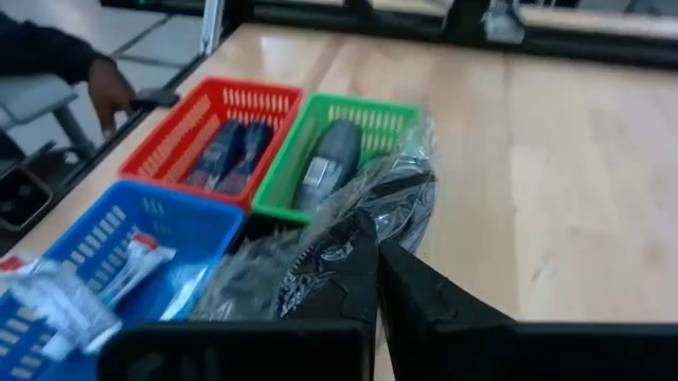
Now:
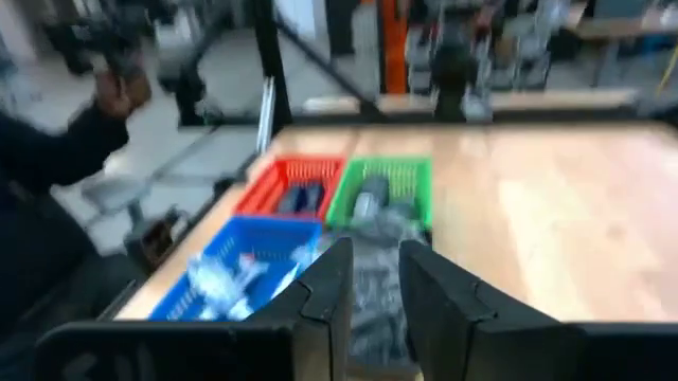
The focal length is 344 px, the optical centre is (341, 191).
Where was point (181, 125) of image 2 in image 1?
[103, 6]
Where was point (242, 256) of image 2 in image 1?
[134, 238]
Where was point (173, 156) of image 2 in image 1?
[139, 32]
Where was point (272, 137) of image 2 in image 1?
[224, 36]
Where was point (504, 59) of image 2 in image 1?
out of view
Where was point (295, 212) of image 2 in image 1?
[223, 168]
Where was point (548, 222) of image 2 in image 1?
[568, 221]
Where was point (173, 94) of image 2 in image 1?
out of view
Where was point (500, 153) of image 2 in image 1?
[520, 99]
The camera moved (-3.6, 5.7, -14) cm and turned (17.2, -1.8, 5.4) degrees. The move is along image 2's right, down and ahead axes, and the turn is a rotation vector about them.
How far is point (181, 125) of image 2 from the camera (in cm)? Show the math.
Match in image 1: (103, 6)
Lens distortion: small
Corrected for the turn = (103, 6) rotated by (-17.2, 1.8, -5.4) degrees = (130, 145)
Shift in x = 130 - 181 = -51 px
Pixels from centre = 130 - 341 = -211 px
Depth = (focal length · move right - pixels from centre · move ahead) / shift = (344 · (-3.6) - (-211) · (-14)) / (-51) = (-1238.4 - 2954) / (-51) = -4192.4 / (-51) = 82.2 cm
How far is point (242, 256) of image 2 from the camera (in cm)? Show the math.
Match in image 1: (134, 238)
Lens distortion: small
Corrected for the turn = (134, 238) rotated by (-17.2, 1.8, -5.4) degrees = (139, 370)
Shift in y = 370 - 256 = 114 px
Pixels from centre = 370 - 191 = 179 px
Depth = (focal length · move down - pixels from centre · move ahead) / shift = (344 · 5.7 - 179 · (-14)) / 114 = (1960.8 - (-2506)) / 114 = 4466.8 / 114 = 39.2 cm
